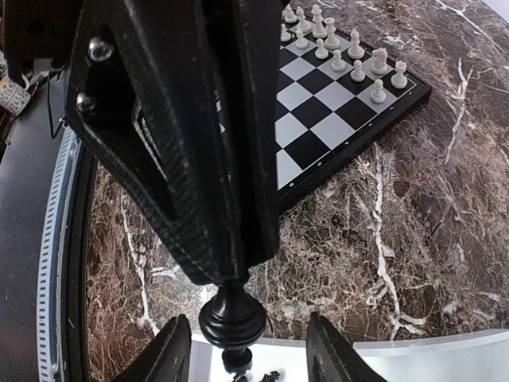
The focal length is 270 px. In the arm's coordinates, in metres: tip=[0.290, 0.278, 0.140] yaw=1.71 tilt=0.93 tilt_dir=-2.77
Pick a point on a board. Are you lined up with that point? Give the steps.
Board: at (329, 119)
Going straight down, the gripper lands at: (248, 329)
Error right in the image ≈ 0.050 m
Error up in the image ≈ 0.179 m
Image right, in the arm's axes = (cos(yaw), sin(yaw)) = (cos(1.71), sin(1.71)) = (-0.139, 0.990)
Image up, in the arm's axes = (-sin(yaw), cos(yaw)) = (-0.990, -0.139)
Move = error right * image right + error up * image up = 0.050 * (-0.139, 0.990) + 0.179 * (-0.990, -0.139) = (-0.184, 0.025) m
Goal = tip + move = (0.290, 0.278) + (-0.184, 0.025) = (0.106, 0.303) m
Distance to move = sqrt((-0.184)^2 + 0.025^2) = 0.186 m
Lined up (within 0.02 m)? 0.186 >= 0.02, so no
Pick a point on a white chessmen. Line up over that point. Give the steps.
White chessmen: at (398, 79)
Going straight down, the gripper lands at: (248, 329)
Error right in the image ≈ 0.133 m
Error up in the image ≈ 0.211 m
Image right, in the arm's axes = (cos(yaw), sin(yaw)) = (cos(1.71), sin(1.71)) = (-0.139, 0.990)
Image up, in the arm's axes = (-sin(yaw), cos(yaw)) = (-0.990, -0.139)
Move = error right * image right + error up * image up = 0.133 * (-0.139, 0.990) + 0.211 * (-0.990, -0.139) = (-0.227, 0.102) m
Goal = tip + move = (0.290, 0.278) + (-0.227, 0.102) = (0.063, 0.380) m
Distance to move = sqrt((-0.227)^2 + 0.102^2) = 0.249 m
Lined up to begin with (within 0.02 m)? 0.249 >= 0.02, so no
